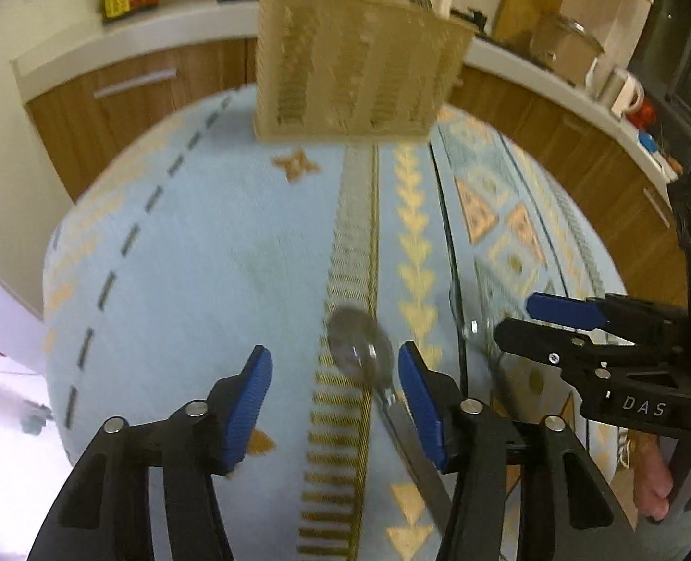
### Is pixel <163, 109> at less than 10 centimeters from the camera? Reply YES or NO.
NO.

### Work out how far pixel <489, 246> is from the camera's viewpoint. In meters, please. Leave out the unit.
0.229

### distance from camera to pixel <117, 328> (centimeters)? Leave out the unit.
13.8

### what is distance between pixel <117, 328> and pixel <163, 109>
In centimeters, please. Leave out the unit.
38.9

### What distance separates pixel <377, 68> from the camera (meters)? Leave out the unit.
0.198

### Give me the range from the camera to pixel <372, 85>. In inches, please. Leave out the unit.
8.4

